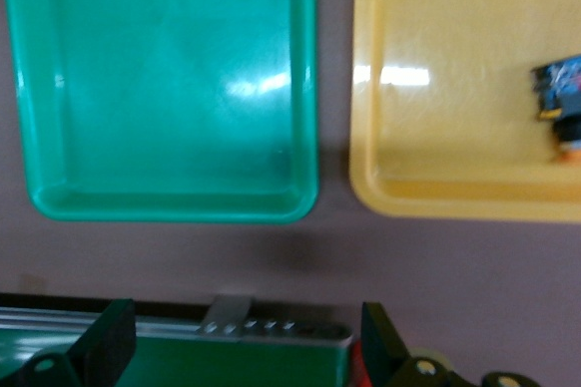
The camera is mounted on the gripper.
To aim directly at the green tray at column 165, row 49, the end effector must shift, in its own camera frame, up.
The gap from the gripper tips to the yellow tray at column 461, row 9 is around 27 cm.
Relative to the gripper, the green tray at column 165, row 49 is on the left.
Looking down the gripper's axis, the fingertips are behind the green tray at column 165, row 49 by 18 cm.
